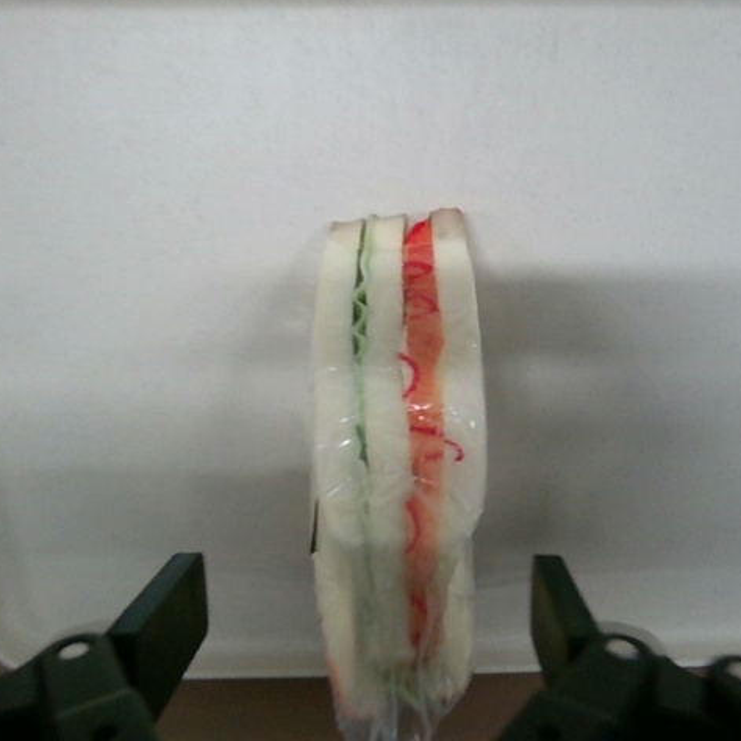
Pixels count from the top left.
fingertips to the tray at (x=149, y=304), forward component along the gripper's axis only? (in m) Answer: 0.067 m
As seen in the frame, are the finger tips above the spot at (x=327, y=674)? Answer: yes
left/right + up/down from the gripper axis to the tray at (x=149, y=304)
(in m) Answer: 0.085 m left and 0.068 m up
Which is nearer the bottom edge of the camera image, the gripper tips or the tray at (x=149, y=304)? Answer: the gripper tips
